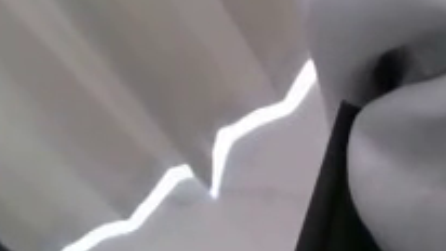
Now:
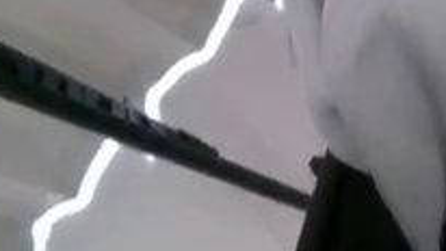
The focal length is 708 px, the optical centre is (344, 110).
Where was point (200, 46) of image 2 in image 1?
[126, 216]
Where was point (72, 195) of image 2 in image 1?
out of view
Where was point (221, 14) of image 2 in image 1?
[155, 189]
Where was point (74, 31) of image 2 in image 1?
[8, 181]
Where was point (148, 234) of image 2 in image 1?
out of view
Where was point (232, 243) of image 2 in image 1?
out of view
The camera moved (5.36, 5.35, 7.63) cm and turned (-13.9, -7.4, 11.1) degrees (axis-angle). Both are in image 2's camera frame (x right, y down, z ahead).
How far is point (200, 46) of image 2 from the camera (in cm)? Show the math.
Match in image 1: (126, 216)
Lens distortion: small
Without the rotation = (126, 216) rotated by (13.9, 7.4, -11.1) degrees = (232, 73)
Shift in x = 232 − 200 = 32 px
Pixels from centre = 232 − 344 = -112 px
Depth = (focal length × move right − pixels from centre × move ahead) ÷ shift = (708 × 5.36 − (-112) × 7.63) ÷ 32 = (3794.88 − (-854.56)) ÷ 32 = 4649.44 ÷ 32 = 145.3 cm
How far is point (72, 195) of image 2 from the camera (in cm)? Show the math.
Match in image 1: out of view, so can't triangulate
Depth ≈ 150.2 cm
